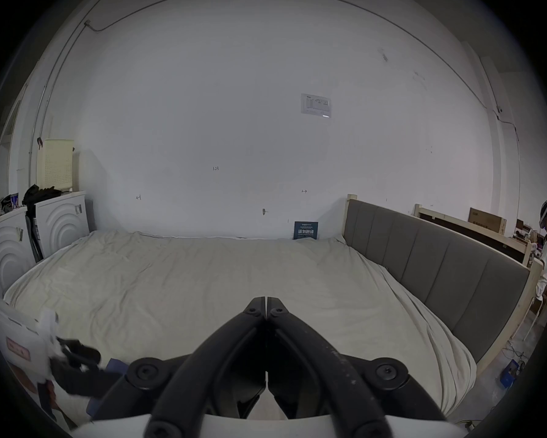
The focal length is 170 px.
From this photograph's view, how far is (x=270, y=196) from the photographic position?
3.819ft

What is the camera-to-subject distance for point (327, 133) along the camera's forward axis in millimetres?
1099

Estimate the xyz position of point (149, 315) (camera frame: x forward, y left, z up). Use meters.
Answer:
(0.380, 0.371, -0.287)

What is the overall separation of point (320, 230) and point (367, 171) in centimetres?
59.1

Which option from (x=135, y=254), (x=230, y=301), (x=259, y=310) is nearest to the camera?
(x=259, y=310)

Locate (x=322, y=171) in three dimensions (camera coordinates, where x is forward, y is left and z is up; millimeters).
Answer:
(1158, -340, 334)

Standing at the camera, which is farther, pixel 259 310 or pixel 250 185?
pixel 250 185

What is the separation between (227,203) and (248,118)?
1.954 feet

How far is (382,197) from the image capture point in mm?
1247

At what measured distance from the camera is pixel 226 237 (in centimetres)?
119.0

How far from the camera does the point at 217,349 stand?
0.054 meters

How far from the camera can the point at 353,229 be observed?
3.368 feet

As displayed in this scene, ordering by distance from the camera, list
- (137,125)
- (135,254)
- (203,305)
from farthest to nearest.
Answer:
(137,125), (135,254), (203,305)

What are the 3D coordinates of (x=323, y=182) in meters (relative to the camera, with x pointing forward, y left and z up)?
(1.177, -0.353, 0.259)

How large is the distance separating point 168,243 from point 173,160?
56.7cm

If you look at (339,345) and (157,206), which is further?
(157,206)

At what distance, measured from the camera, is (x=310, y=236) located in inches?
49.41

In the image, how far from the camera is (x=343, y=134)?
3.638ft

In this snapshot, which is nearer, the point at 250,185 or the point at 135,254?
the point at 135,254

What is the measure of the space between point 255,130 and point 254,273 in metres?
0.893

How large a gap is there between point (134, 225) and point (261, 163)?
111.4 cm

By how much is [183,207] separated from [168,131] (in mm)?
567

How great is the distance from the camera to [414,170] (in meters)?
1.219
